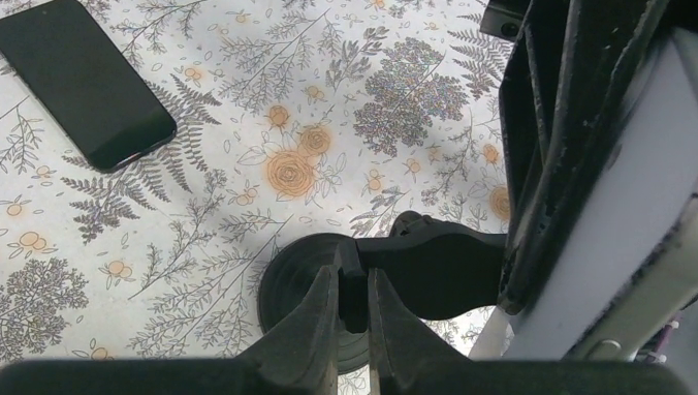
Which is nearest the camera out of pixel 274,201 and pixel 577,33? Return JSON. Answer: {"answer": "pixel 577,33"}
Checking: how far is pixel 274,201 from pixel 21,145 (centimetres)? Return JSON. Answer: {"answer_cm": 18.9}
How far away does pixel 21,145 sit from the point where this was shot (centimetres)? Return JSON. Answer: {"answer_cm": 33.6}
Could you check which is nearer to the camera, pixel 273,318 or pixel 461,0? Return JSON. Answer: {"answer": "pixel 273,318"}
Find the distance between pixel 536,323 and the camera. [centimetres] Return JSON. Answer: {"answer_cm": 9.7}
